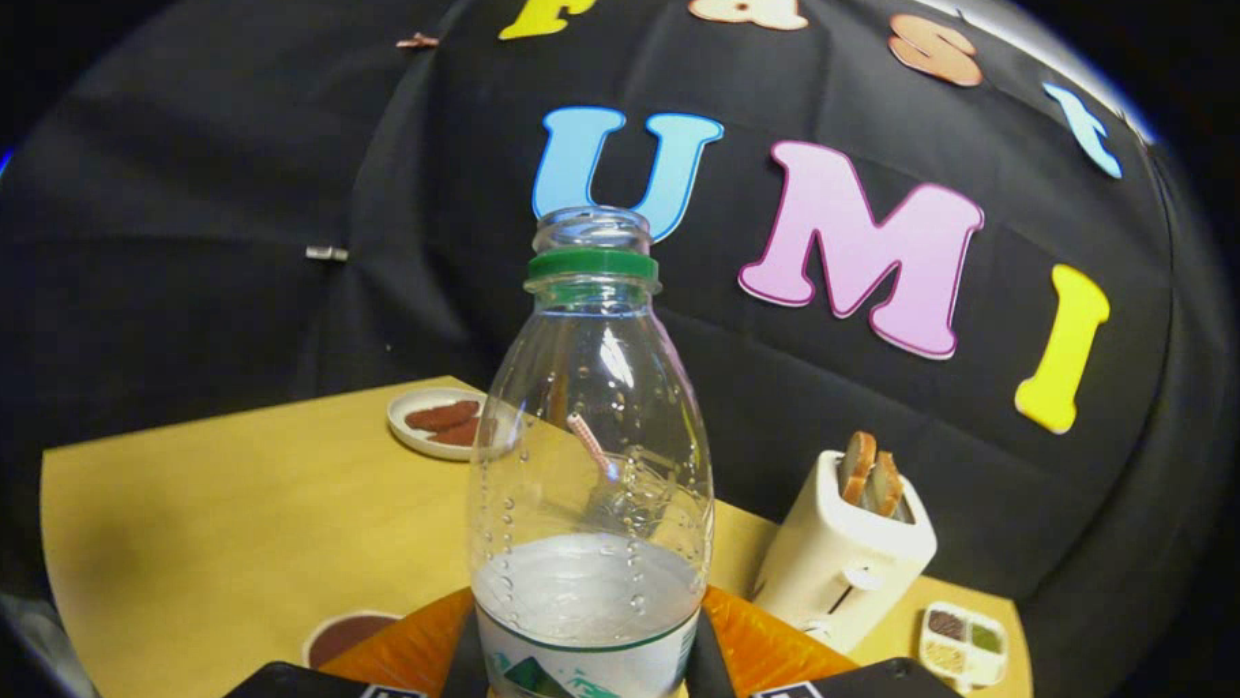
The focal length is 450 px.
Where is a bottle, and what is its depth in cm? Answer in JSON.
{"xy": [589, 513], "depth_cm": 9.0}
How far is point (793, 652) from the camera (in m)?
0.087
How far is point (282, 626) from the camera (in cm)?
24.1
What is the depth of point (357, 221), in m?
0.856
